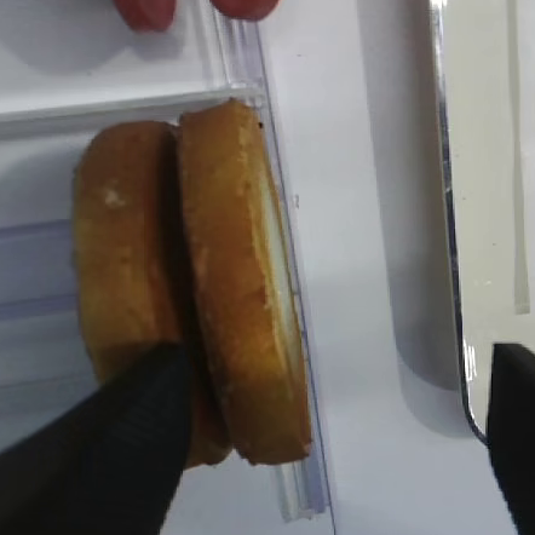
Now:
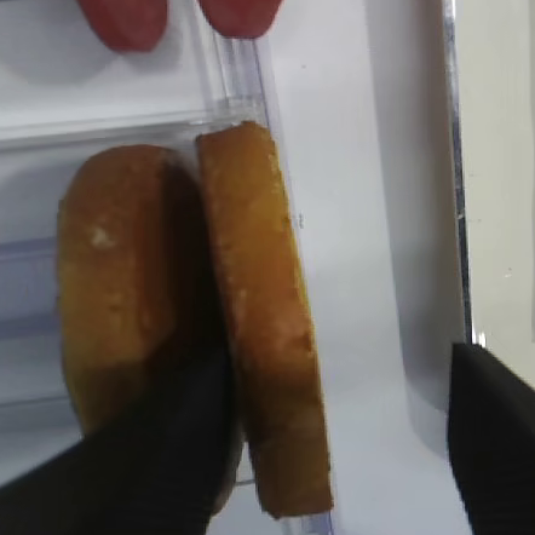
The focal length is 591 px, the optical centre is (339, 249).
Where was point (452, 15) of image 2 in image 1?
[437, 3]
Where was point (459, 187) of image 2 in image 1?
[446, 161]
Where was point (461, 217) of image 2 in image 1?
[448, 190]
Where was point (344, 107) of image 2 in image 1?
[338, 93]
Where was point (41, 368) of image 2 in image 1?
[44, 352]
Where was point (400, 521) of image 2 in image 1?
[394, 494]
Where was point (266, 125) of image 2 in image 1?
[265, 108]
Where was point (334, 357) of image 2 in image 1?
[330, 335]
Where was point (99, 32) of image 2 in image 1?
[123, 9]
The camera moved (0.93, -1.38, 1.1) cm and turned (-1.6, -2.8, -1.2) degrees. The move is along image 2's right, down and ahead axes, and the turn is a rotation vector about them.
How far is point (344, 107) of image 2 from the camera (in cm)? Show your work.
Same point in image 1: (338, 93)
Lens distortion: small
With the camera's turn undone = (338, 93) rotated by (1.6, 2.8, 1.2) degrees = (370, 75)
Disparity in y = 75 - 107 = -32 px
Pixels from centre = 75 - 249 = -174 px
Depth = (focal length * move down - pixels from centre * move ahead) / disparity = (591 * (-1.38) - (-174) * 1.1) / (-32) = (-815.58 - (-191.4)) / (-32) = -624.18 / (-32) = 19.5 cm
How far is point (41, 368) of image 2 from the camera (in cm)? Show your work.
Same point in image 1: (44, 352)
Lens distortion: small
With the camera's turn undone = (44, 352) rotated by (1.6, 2.8, 1.2) degrees = (79, 327)
Disparity in y = 327 - 368 = -41 px
Pixels from centre = 327 - 249 = 78 px
Depth = (focal length * move down - pixels from centre * move ahead) / disparity = (591 * (-1.38) - 78 * 1.1) / (-41) = (-815.58 - 85.8) / (-41) = -901.38 / (-41) = 22.0 cm
